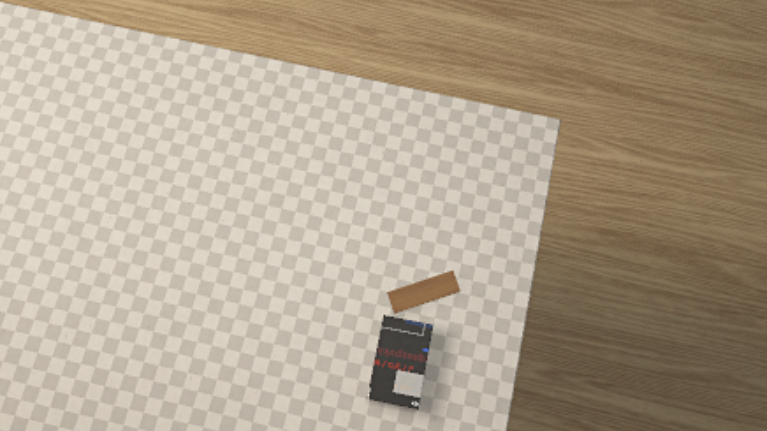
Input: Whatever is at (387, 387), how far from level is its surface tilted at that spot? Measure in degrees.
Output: 0
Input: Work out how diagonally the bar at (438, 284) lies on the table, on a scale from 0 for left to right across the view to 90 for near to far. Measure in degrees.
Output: 18
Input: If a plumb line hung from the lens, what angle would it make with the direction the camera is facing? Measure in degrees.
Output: 13
